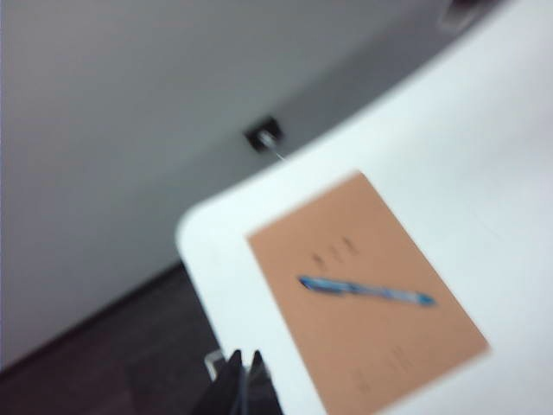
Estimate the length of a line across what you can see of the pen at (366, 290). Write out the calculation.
Actual size ~ 15.1 cm
Edges: (301, 282), (434, 299)
Size in pixels = sqrt((434 - 301)**2 + (299 - 282)**2) = 134 px
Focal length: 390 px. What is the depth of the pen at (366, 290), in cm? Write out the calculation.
Distance from the camera = focal length * actual size / size in pixels = 390 * 15.1 / 134 = 43.9 cm
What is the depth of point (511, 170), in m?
0.465
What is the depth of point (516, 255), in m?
0.425
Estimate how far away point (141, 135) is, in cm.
84.6
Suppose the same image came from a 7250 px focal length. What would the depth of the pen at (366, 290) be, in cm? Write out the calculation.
Distance from the camera = focal length * actual size / size in pixels = 7250 * 15.1 / 134 = 817.0 cm
